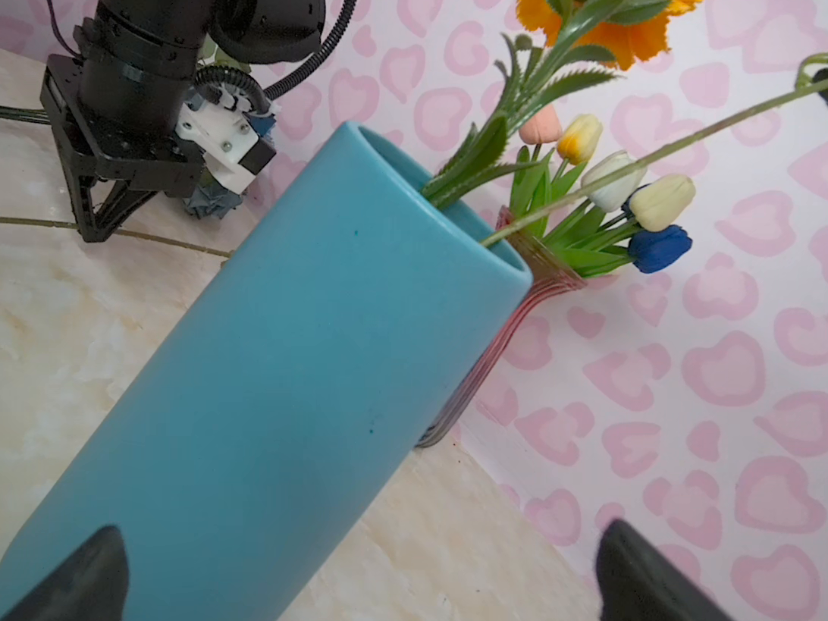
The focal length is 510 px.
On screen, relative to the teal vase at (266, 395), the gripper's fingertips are lower.
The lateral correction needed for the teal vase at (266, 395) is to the left.
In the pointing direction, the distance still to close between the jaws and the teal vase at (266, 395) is 43 mm.
